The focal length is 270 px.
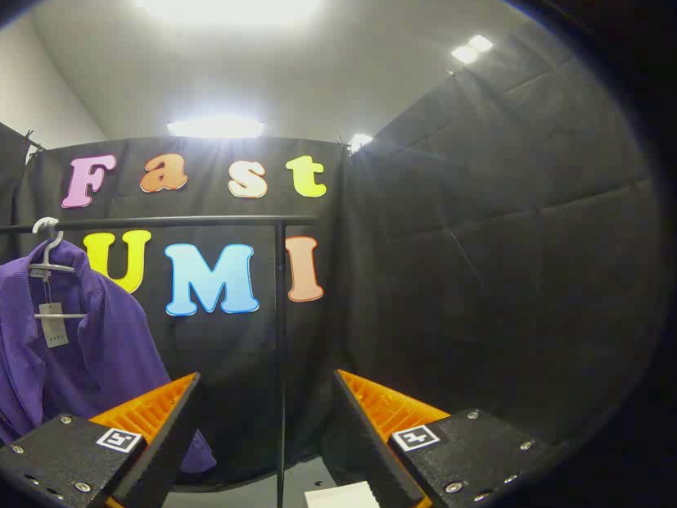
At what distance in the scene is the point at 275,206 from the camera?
1.12 meters

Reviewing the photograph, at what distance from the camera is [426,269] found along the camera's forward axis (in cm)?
82.0

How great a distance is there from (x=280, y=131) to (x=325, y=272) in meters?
2.64

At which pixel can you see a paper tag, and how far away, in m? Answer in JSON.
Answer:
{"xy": [53, 324], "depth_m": 0.217}

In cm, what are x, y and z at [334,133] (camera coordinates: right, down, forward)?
(3.5, -177.5, 309.7)

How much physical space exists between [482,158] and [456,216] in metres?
0.21

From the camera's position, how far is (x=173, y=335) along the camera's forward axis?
2.498 ft

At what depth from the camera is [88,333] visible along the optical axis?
260mm

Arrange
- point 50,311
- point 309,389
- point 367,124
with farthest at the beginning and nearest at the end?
point 367,124 → point 309,389 → point 50,311

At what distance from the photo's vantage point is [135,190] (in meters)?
0.87

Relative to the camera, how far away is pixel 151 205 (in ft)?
2.90

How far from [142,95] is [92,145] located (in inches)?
59.43

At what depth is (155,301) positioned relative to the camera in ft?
2.53

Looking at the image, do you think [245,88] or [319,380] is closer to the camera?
[319,380]

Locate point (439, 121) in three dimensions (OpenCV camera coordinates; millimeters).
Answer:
(386, -507, 761)

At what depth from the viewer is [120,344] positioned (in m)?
0.32

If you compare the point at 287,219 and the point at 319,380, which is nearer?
the point at 287,219

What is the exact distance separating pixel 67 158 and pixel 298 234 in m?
1.33
